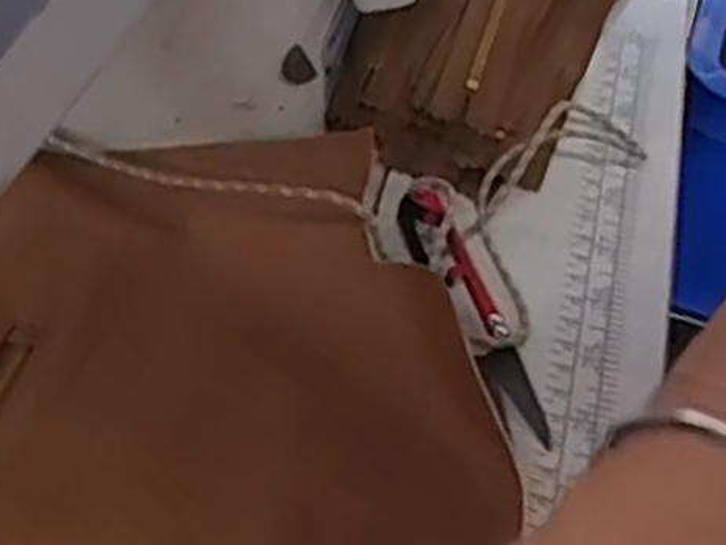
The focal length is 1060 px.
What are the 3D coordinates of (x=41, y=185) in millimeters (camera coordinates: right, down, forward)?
(-121, -33, 397)

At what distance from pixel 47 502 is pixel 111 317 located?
0.07m

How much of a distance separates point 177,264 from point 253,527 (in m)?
0.10

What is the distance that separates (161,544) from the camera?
0.31 meters

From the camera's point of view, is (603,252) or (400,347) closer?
(400,347)

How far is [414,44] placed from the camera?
0.43m

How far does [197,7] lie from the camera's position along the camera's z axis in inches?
13.23

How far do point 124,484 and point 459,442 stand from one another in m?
0.10

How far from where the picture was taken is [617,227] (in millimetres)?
401

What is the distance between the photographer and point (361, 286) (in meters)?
0.35

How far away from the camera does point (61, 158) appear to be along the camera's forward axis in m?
0.40

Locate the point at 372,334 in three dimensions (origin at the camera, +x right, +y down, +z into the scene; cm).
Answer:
(0.3, 2.0, 34.8)

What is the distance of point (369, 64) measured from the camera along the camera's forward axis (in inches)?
16.85

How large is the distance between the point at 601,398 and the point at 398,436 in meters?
0.07

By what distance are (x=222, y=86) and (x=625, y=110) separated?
0.570ft

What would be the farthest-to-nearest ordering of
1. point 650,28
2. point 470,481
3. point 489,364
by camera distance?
point 650,28 → point 489,364 → point 470,481

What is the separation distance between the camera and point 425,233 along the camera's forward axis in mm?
389

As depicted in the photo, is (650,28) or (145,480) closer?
(145,480)

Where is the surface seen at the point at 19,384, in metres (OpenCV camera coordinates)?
(-0.111, 0.036, 0.347)

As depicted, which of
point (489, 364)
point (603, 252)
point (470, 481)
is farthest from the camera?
point (603, 252)

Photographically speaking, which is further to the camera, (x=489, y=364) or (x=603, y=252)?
(x=603, y=252)

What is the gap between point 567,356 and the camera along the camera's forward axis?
36.3 cm

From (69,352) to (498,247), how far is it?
0.15 metres
